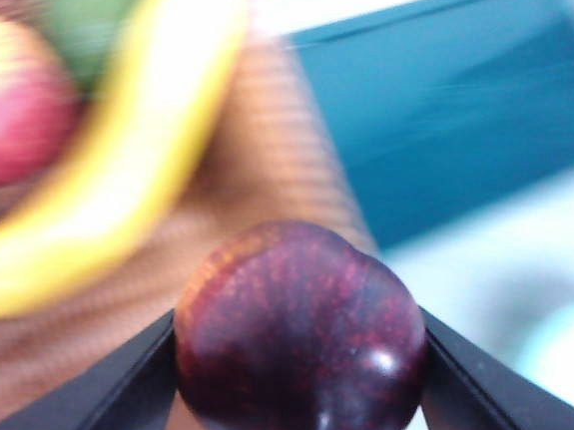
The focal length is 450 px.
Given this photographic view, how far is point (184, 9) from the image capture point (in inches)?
8.61

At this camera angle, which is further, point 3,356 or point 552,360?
point 552,360

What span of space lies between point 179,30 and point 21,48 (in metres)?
0.068

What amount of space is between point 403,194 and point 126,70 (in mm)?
176

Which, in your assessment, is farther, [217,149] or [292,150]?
[217,149]

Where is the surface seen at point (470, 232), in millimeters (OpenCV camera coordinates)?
(120, 12, 294)

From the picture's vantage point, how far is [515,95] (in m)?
0.318

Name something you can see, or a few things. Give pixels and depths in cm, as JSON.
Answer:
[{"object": "plum", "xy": [299, 334], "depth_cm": 9.4}]

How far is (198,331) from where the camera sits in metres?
0.101

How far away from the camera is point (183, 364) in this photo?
0.103 m

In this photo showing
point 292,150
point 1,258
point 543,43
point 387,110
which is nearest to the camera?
point 1,258

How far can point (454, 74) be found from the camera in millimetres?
314

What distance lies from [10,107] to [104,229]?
64mm

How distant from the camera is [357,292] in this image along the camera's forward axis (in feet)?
0.328

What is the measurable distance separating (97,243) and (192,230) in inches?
2.32

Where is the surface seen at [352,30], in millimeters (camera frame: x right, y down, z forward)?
(45, -126, 307)

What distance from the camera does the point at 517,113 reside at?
31.5cm

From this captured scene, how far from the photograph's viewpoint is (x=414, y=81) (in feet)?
1.008
